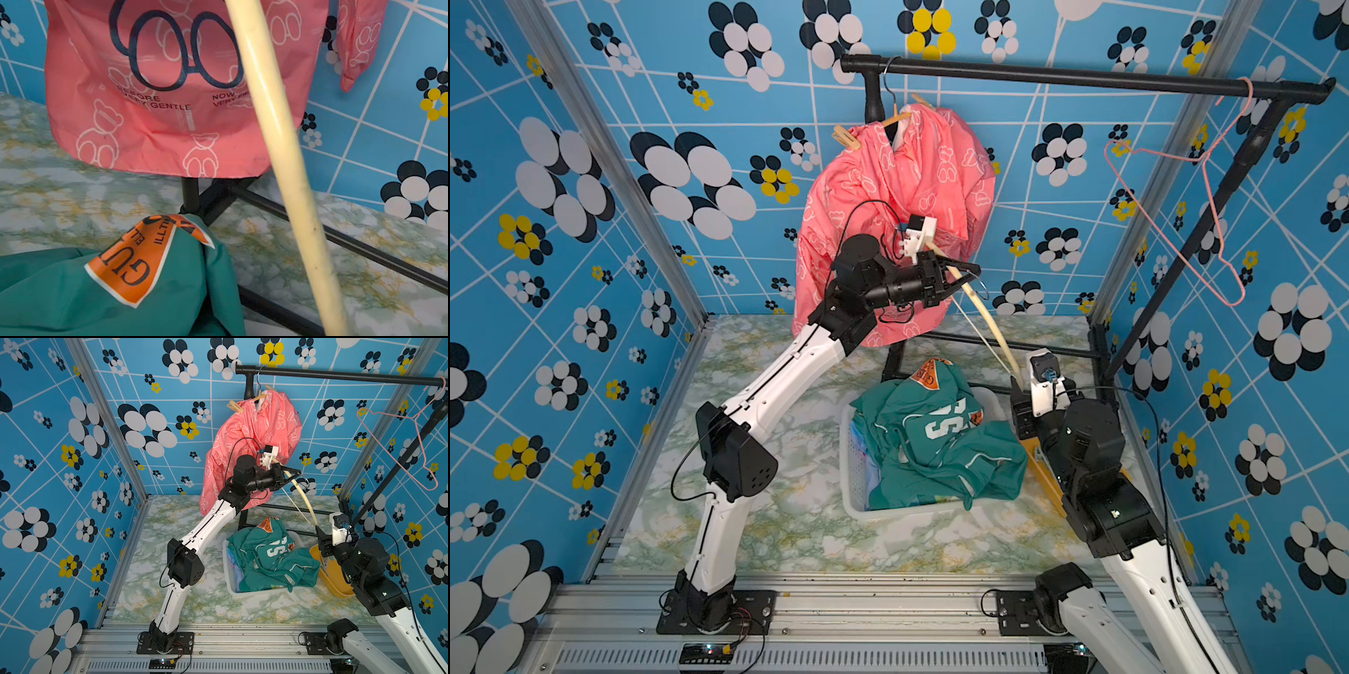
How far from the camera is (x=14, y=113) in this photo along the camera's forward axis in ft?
2.645

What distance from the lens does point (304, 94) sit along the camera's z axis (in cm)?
40.6

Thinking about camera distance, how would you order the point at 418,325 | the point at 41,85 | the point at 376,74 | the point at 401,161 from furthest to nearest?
1. the point at 41,85
2. the point at 401,161
3. the point at 376,74
4. the point at 418,325

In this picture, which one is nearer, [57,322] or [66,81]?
[57,322]

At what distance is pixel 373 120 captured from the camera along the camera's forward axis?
0.551 m

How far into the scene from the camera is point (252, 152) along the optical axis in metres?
0.414

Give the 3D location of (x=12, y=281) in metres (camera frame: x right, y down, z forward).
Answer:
(-0.157, 0.085, 0.339)

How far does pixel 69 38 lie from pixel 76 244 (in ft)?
0.972

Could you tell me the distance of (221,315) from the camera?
0.290m

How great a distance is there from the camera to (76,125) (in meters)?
0.385

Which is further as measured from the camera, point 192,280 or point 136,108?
point 136,108

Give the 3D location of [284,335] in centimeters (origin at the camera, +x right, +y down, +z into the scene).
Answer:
(6.1, 15.7, 33.6)

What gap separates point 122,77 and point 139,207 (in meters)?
0.308

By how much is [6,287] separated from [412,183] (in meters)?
0.567

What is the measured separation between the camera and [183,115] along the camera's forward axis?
1.204 ft

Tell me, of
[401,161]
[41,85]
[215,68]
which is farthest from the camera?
[41,85]

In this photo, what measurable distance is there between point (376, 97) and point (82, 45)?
40.9cm

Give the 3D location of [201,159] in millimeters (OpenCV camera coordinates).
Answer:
(-19, -9, 407)

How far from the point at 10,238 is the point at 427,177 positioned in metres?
0.645

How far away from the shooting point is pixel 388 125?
54.1 centimetres

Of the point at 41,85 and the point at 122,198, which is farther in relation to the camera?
the point at 41,85

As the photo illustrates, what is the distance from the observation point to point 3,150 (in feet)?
2.353

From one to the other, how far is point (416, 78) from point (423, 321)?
1.177ft
